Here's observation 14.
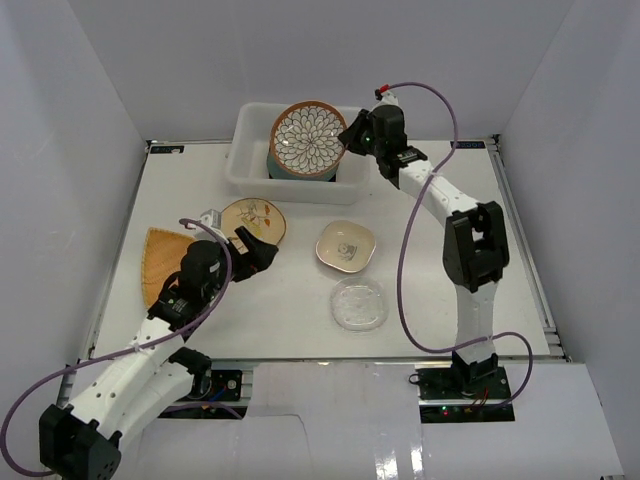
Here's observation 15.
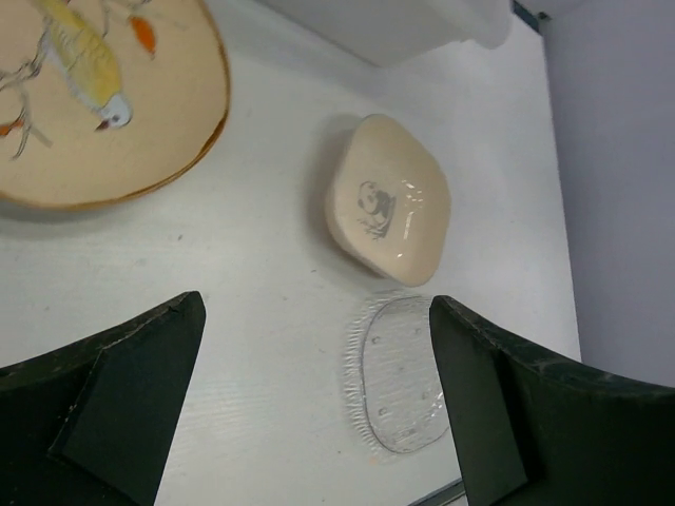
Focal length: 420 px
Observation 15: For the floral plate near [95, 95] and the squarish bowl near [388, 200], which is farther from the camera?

the squarish bowl

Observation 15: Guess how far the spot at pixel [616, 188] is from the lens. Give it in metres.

0.698 meters

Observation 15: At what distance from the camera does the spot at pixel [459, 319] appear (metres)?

0.115 meters

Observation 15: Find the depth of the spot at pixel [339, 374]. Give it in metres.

0.357 meters

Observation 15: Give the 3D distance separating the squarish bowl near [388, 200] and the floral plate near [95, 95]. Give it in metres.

0.269 meters

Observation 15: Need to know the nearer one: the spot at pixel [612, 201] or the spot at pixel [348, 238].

the spot at pixel [348, 238]

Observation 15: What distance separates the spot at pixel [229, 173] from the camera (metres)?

0.315 meters

